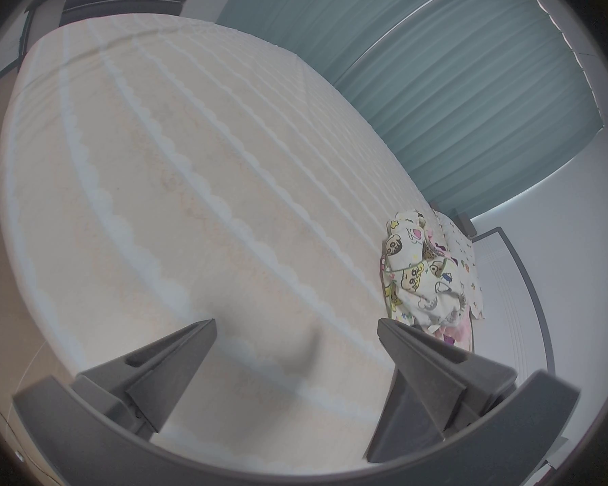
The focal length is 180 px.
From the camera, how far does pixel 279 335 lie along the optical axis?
0.430 ft

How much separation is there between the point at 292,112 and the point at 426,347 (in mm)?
402

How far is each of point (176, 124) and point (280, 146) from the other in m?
0.141

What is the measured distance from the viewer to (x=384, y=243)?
1.058ft

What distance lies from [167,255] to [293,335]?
0.115m

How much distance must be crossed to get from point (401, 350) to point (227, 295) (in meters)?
0.112

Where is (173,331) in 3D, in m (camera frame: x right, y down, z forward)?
(-0.079, 0.055, 0.085)

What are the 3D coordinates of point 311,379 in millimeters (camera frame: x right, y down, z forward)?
(7, 117, 131)

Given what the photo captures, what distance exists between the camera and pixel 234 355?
104mm

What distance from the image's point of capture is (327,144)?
1.125 ft

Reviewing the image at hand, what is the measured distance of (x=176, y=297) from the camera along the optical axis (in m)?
0.094

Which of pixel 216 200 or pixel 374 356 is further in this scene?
pixel 374 356

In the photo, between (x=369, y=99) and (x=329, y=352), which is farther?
(x=369, y=99)

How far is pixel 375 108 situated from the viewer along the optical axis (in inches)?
44.83

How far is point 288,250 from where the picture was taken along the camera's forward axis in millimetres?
171

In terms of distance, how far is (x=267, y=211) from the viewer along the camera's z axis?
0.566 ft

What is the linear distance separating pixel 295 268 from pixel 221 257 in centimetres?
7.0

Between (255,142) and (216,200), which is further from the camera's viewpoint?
(255,142)

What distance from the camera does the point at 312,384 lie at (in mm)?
129

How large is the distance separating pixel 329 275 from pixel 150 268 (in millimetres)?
165

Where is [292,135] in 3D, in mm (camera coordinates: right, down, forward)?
(-18, -183, 269)

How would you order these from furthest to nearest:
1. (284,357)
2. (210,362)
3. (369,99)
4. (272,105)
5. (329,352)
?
(369,99), (272,105), (329,352), (284,357), (210,362)

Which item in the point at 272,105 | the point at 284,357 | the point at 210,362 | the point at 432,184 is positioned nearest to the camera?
the point at 210,362
